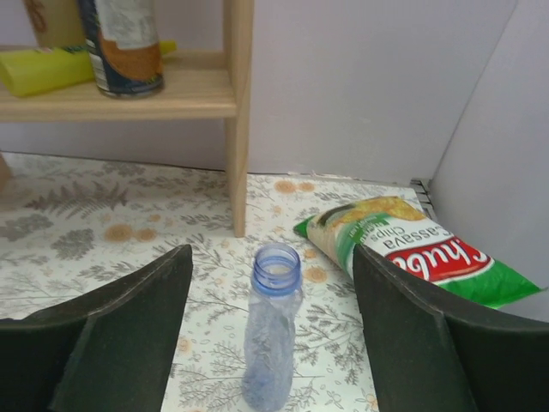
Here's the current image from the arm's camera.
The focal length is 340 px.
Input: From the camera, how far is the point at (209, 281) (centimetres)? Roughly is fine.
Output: 45 centimetres.
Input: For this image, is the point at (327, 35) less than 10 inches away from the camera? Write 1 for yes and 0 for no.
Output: 0
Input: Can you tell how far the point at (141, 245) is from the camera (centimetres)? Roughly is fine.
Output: 49 centimetres.
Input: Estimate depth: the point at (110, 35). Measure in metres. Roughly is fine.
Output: 0.32 metres.
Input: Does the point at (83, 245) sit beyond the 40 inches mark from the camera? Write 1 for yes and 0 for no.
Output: 0
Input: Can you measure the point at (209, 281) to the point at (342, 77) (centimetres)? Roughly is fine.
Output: 39 centimetres.
